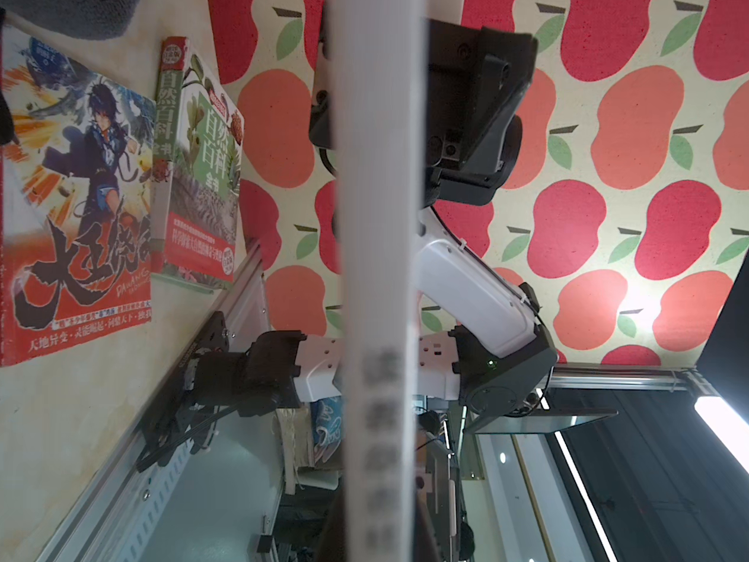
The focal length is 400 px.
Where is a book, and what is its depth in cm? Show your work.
Pixel: (65, 181)
Opposite edges: (63, 349), (70, 59)
Size in the image = √((70 - 63)² + (349 - 59)²) = 290 px
Real size ≈ 20.3 cm
Distance from the camera = focal length × real size / size in the image = 400 × 20.3 / 290 = 28.0 cm
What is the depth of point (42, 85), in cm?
27.7
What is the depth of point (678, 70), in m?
0.625
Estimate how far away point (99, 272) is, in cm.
32.9
